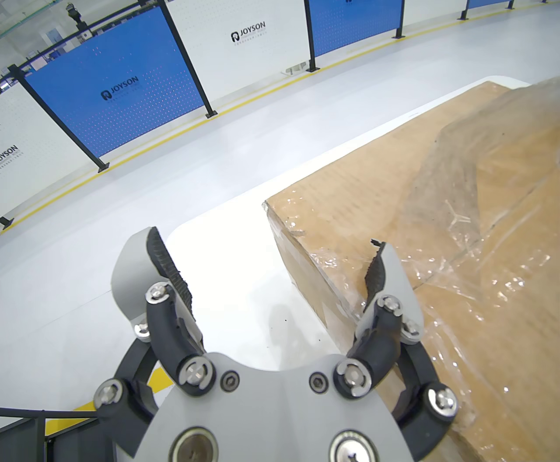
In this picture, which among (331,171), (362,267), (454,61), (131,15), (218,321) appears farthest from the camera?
(454,61)

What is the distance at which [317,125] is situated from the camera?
1829mm

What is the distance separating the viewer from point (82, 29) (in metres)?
1.620

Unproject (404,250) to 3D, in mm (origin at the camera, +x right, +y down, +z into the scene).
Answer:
(69, 8, 107)

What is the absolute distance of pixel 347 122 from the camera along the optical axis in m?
1.755

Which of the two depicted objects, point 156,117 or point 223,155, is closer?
point 223,155

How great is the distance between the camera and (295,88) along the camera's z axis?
2.417 metres

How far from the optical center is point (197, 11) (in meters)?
1.819

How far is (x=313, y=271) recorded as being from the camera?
0.145 metres

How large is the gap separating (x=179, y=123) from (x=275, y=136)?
1.346 m

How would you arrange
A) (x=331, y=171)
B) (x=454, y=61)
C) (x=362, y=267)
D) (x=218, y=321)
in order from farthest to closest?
(x=454, y=61) → (x=218, y=321) → (x=331, y=171) → (x=362, y=267)

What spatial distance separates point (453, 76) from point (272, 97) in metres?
1.835

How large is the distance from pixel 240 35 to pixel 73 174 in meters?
2.407

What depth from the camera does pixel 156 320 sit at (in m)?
0.071

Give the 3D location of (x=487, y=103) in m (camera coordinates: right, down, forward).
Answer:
(0.216, -0.133, 0.188)

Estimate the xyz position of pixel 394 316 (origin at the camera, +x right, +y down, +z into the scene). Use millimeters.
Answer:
(41, 27, 68)

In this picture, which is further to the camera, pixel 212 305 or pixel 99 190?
pixel 99 190

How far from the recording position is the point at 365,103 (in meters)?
1.870

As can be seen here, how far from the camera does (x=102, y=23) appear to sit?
67.26 inches

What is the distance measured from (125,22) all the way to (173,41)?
0.426 meters

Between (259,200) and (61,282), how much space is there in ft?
6.017

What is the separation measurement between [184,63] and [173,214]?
170.8 centimetres

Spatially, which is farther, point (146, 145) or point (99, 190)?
point (146, 145)
